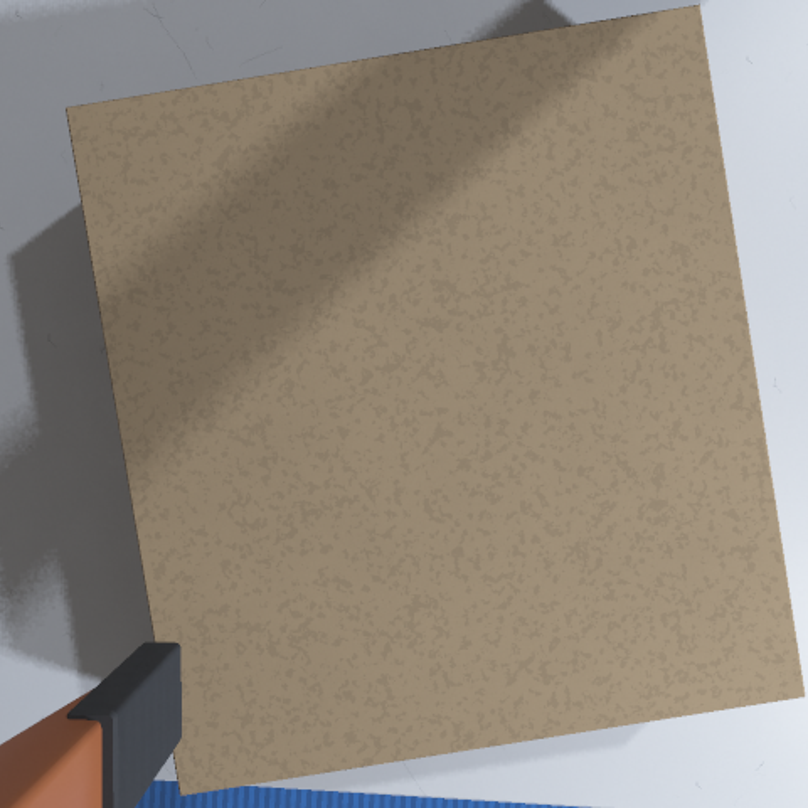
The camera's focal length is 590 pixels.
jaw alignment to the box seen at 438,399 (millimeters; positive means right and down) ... [-6, -50]
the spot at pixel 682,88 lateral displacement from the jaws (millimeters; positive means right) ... 76
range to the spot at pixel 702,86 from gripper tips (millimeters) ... 205
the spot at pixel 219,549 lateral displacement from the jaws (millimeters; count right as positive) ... -82
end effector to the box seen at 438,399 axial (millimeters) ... 101
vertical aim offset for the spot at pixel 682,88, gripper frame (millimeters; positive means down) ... -155
